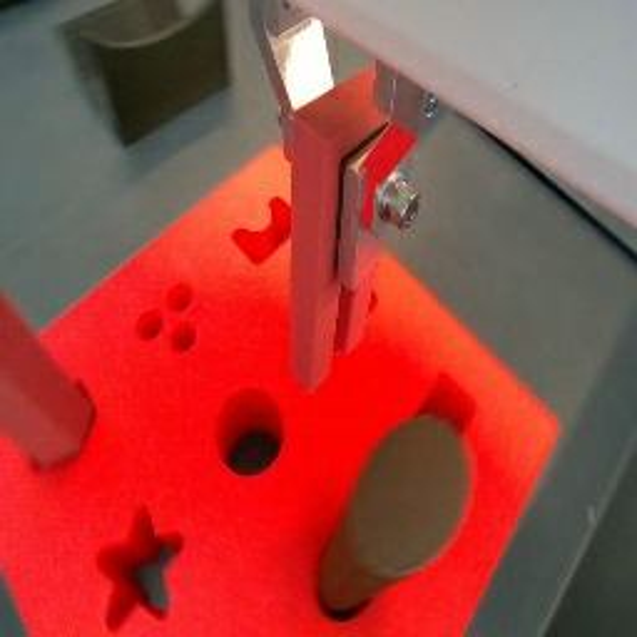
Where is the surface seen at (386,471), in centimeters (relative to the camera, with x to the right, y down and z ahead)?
(1.8, 2.7, 9.3)

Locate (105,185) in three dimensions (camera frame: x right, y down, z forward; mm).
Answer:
(-173, -86, 327)

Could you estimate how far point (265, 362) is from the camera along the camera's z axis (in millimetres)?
214

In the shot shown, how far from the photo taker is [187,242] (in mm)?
244

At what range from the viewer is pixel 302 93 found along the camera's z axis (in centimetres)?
11.8

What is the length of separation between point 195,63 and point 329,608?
13.65 inches

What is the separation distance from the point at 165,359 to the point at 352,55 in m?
0.341

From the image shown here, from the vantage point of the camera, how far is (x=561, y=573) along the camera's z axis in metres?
0.226

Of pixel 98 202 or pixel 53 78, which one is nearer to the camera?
pixel 98 202

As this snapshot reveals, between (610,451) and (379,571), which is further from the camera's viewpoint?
(610,451)

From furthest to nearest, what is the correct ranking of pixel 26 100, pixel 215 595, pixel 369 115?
pixel 26 100 > pixel 215 595 > pixel 369 115

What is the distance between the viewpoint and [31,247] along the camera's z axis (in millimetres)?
297

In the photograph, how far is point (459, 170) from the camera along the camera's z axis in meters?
0.360

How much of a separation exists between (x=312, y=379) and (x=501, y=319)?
0.191 m

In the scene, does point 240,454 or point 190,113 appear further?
point 190,113

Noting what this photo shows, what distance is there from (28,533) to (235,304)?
0.415 ft

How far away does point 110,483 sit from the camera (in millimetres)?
184

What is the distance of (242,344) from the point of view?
8.58 inches

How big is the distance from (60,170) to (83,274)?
0.093 metres

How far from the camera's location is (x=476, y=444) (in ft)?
0.664

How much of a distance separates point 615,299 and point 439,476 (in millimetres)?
306

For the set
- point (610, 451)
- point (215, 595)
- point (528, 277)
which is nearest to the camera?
point (215, 595)

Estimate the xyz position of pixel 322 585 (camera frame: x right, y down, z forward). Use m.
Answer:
(0.005, 0.082, 0.161)
